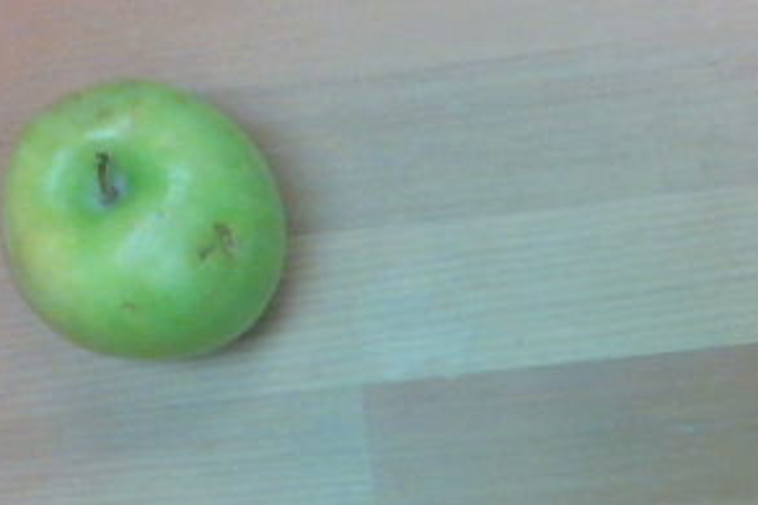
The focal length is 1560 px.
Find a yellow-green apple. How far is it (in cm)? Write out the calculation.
Pixel: (146, 218)
Edge pixels: (3, 220), (285, 220)
Size in the image = 285 − 3 = 282 px
Physical size ≈ 6.6 cm
Depth = focal length × physical size / size in the image = 1560 × 6.6 / 282 = 36.5 cm
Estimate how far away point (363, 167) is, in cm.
40.8
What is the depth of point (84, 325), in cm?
37.1
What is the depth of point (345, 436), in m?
0.407
